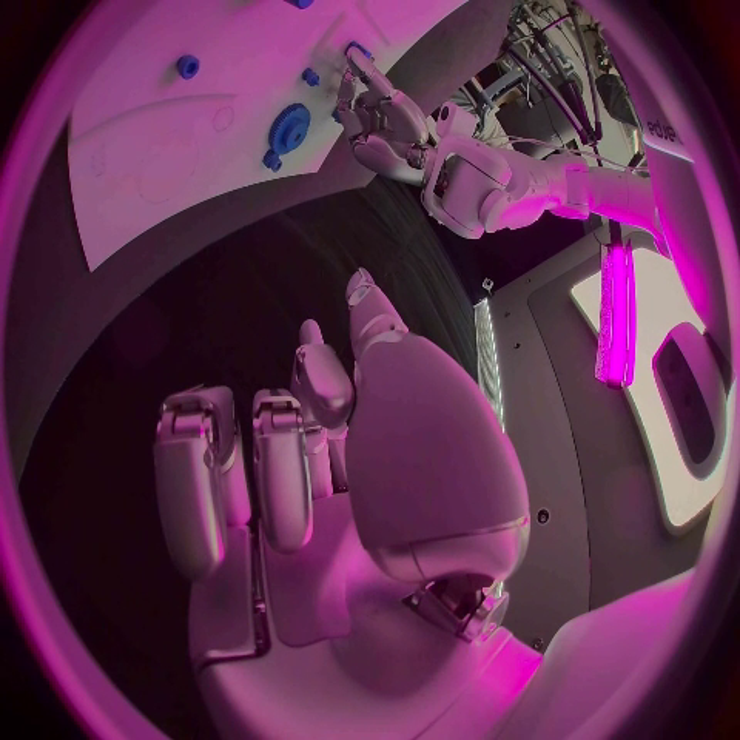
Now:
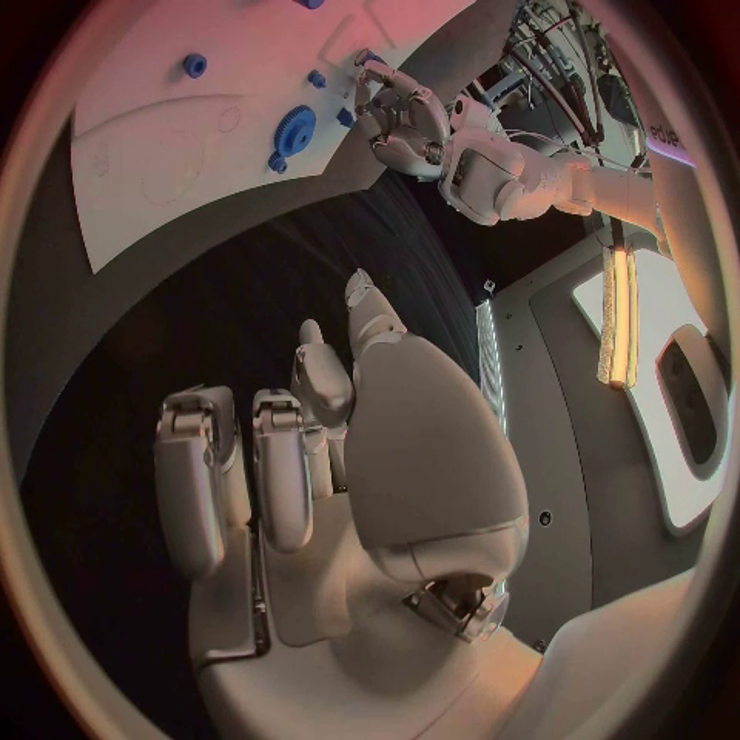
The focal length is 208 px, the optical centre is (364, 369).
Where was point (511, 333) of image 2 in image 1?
[509, 332]
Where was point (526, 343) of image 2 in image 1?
[524, 341]
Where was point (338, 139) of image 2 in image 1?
[333, 136]
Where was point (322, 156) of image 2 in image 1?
[318, 154]
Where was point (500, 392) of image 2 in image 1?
[498, 392]
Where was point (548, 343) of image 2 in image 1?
[546, 341]
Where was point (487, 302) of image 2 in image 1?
[486, 301]
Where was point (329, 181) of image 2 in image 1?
[325, 178]
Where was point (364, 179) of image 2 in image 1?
[361, 177]
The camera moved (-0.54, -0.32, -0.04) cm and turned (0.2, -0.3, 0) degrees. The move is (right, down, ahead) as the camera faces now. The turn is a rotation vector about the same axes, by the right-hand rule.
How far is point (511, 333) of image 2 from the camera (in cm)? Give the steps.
Same point in image 1: (509, 332)
Lens distortion: too large to triangulate
Depth ≈ 188.9 cm
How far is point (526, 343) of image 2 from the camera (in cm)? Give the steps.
Same point in image 1: (524, 341)
Lens distortion: too large to triangulate
Depth ≈ 165.9 cm
